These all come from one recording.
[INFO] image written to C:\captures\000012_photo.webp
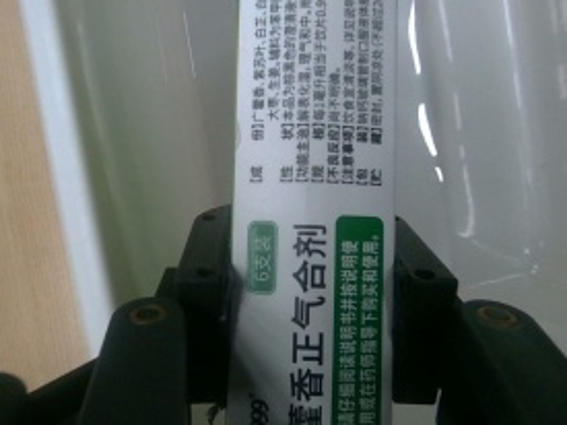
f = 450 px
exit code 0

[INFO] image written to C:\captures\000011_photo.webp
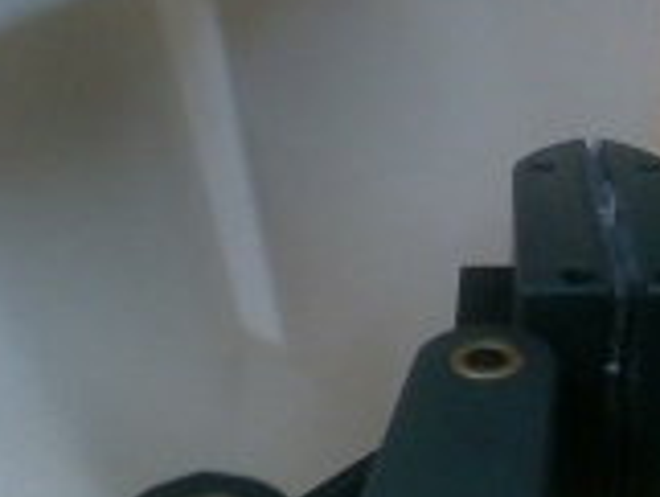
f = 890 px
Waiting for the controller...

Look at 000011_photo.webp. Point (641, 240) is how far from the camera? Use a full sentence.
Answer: Seen from the camera, point (641, 240) lies at a depth of 8.2 centimeters.
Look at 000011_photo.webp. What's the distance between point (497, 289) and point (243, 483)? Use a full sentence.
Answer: The real-world distance between point (497, 289) and point (243, 483) is approximately 3.7 centimeters.
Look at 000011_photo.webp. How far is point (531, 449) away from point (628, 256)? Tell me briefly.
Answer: Between point (531, 449) and point (628, 256), the distance is 2.6 centimeters.
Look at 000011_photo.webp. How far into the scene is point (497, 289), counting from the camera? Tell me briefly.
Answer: The picture puts point (497, 289) at a depth of 9.1 centimeters.
